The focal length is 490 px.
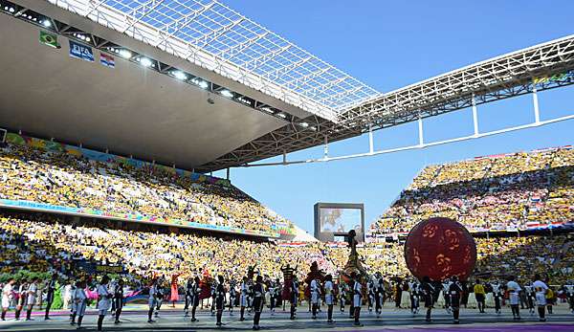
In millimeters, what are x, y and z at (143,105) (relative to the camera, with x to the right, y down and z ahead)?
(-11243, -4707, 38250)

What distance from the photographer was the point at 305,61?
36.2 metres

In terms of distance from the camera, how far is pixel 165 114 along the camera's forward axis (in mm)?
40094

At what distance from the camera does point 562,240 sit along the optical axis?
4228cm

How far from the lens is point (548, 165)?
52562 mm

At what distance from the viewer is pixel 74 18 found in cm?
2762

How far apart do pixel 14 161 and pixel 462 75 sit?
34155mm

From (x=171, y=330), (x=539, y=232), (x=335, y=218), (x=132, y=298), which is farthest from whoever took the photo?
(x=335, y=218)

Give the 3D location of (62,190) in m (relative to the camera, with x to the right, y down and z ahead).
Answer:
(-17.19, 1.91, 37.53)

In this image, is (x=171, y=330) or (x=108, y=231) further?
(x=108, y=231)

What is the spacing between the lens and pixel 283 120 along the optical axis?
42.9 m

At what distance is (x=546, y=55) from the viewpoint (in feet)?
109

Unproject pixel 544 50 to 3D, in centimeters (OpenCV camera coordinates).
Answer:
(1763, -792, 3350)

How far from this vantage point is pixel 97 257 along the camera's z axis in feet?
110

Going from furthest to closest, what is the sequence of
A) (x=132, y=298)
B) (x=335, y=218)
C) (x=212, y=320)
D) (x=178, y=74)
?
(x=335, y=218)
(x=178, y=74)
(x=132, y=298)
(x=212, y=320)

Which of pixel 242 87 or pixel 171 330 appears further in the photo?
pixel 242 87

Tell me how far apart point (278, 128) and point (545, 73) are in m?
22.1

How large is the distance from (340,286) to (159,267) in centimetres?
1542

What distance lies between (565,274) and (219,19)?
31475mm

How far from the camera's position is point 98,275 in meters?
31.2

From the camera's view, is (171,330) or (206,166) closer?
(171,330)

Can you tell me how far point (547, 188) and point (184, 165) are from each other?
37.7 metres

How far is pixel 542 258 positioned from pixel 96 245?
3542cm
